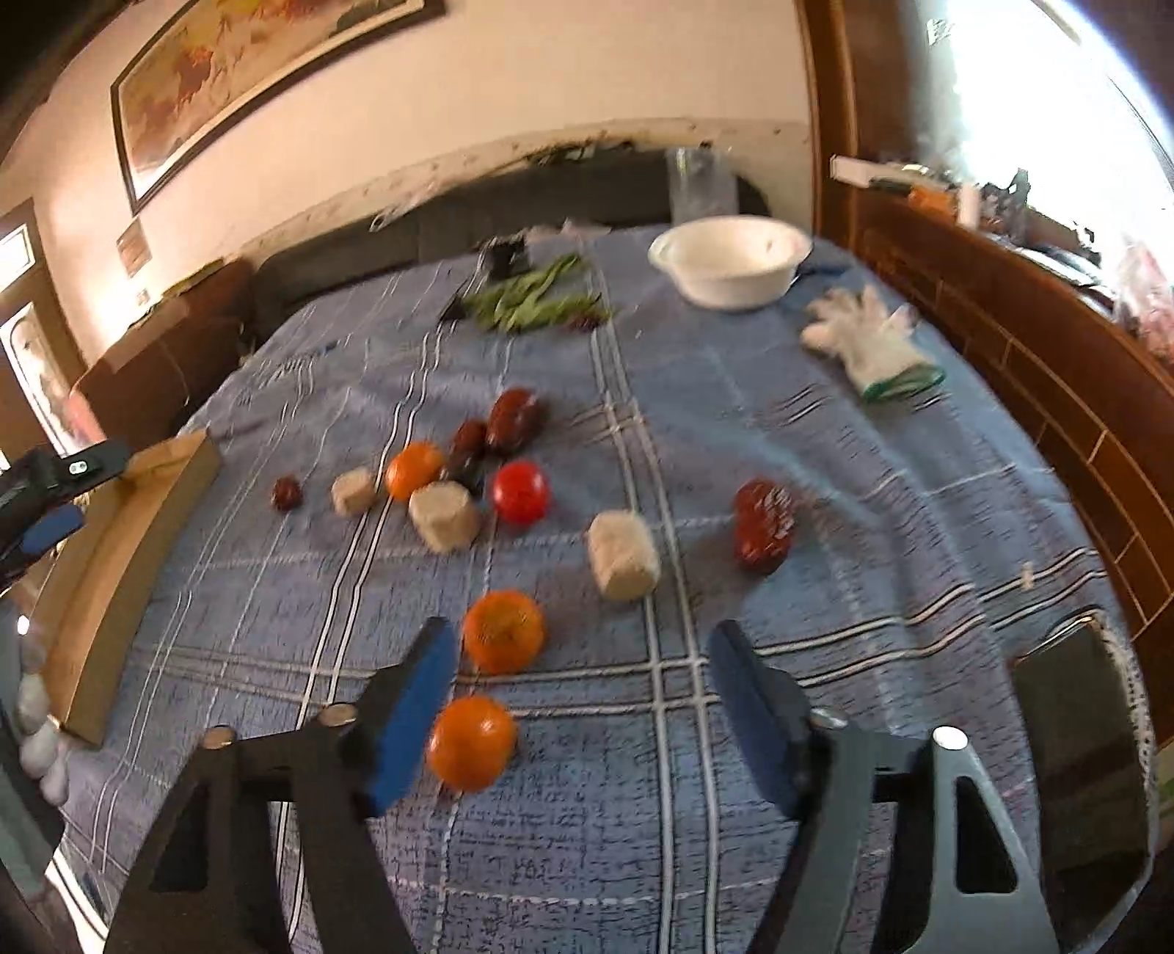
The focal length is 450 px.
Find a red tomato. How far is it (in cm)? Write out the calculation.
Position in the image: (519, 492)
Edge pixels: (511, 461), (529, 527)
Apparent size = √((529 − 511)² + (527 − 461)²) = 68 px
Actual size ≈ 3.4 cm
Distance from the camera = focal length × actual size / apparent size = 450 × 3.4 / 68 = 22.5 cm
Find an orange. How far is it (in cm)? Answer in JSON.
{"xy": [471, 742], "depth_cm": 12.6}
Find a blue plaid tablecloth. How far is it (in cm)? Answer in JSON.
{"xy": [843, 456], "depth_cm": 21.4}
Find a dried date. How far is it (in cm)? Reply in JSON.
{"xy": [763, 525], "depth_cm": 17.8}
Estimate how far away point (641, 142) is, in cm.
111.8
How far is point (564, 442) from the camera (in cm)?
26.8
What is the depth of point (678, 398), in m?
0.282
